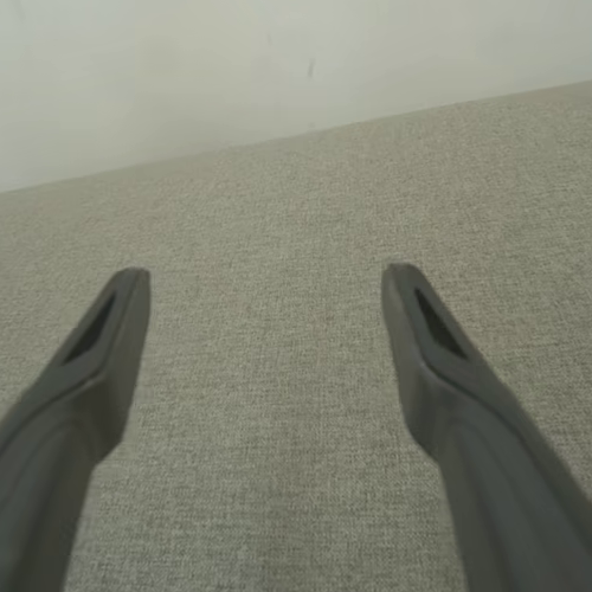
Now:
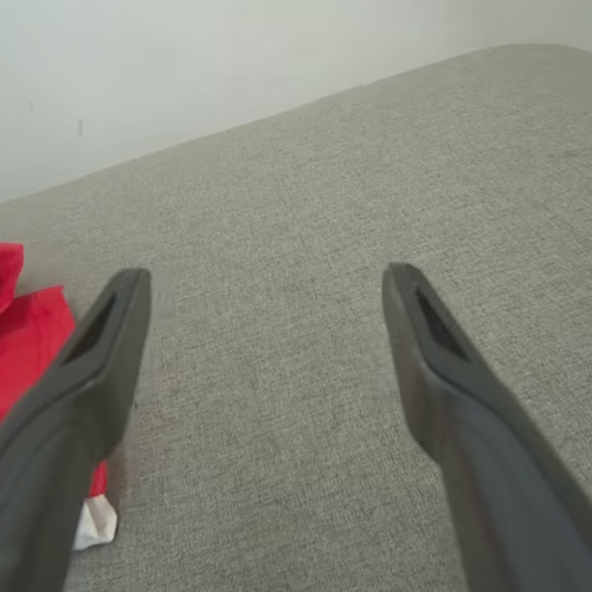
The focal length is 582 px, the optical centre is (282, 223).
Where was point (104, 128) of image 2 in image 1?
[341, 78]
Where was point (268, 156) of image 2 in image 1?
out of view
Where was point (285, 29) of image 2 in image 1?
out of view
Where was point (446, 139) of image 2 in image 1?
out of view
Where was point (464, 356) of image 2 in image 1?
on the gripper
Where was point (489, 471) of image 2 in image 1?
on the gripper
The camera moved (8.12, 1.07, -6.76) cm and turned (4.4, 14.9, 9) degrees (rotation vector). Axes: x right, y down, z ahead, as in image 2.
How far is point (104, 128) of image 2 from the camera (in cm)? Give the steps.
Match in image 1: (341, 78)
Lens distortion: small
With the camera's turn undone = (341, 78) rotated by (-4.4, -14.9, -9) degrees = (169, 128)
Parallax in x = 169 - 104 = 65 px
Pixels from centre = 169 - 282 = -113 px
Depth = (focal length × move right - pixels from centre × move ahead) / parallax = (582 × 8.12 - (-113) × (-6.76)) / 65 = (4725.84 - 763.88) / 65 = 3961.96 / 65 = 61.0 cm
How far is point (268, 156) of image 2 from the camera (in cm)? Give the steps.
Match in image 1: out of view, so can't triangulate
Depth ≈ 38.3 cm
